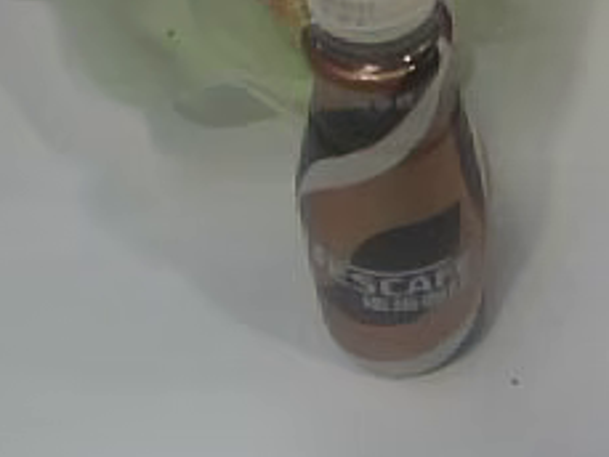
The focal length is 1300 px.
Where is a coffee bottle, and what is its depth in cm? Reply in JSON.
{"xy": [392, 160], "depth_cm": 33.7}
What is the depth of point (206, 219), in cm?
46.3
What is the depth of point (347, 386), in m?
0.43
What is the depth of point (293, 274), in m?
0.45
